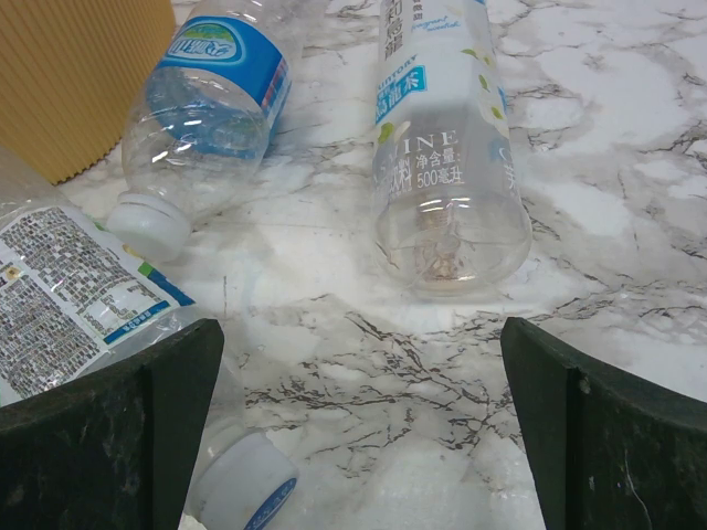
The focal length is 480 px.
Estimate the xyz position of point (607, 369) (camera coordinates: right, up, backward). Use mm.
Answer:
(53, -22, -96)

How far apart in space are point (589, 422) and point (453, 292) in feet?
0.442

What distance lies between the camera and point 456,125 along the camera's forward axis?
19.0cm

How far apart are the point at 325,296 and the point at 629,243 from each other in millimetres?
153

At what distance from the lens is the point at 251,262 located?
0.773 ft

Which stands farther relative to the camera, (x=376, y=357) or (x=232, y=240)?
(x=232, y=240)

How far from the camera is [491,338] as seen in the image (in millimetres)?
208

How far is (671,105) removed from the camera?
0.919 ft

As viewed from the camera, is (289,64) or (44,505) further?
(289,64)

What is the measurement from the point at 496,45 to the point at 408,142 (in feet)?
0.578

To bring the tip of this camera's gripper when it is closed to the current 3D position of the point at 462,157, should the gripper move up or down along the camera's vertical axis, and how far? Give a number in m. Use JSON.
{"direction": "up", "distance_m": 0.060}

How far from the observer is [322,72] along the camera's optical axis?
309mm

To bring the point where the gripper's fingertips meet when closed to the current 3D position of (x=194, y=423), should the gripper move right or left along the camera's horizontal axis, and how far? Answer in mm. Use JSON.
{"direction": "left", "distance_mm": 44}

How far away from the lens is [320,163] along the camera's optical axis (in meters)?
0.267

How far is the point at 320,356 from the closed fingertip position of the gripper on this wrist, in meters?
0.065

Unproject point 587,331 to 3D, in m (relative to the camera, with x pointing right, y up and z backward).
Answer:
(0.104, -0.030, -0.207)

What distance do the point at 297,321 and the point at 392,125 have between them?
0.315ft

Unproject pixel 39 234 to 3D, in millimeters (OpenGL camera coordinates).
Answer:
(-107, 10, -169)

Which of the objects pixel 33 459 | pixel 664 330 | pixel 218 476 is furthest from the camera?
pixel 664 330

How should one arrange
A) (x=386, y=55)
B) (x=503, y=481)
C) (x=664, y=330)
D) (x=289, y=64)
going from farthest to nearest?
(x=289, y=64) → (x=386, y=55) → (x=664, y=330) → (x=503, y=481)

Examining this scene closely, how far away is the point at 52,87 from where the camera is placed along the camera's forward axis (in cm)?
23.3

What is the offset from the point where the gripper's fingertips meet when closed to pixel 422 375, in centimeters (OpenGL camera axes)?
(2.8, -2.8, -5.2)

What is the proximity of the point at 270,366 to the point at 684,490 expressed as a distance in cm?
16.8

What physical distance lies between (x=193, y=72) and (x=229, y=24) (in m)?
0.034

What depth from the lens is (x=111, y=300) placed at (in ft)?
0.508

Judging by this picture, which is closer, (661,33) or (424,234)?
(424,234)

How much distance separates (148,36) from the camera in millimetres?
297
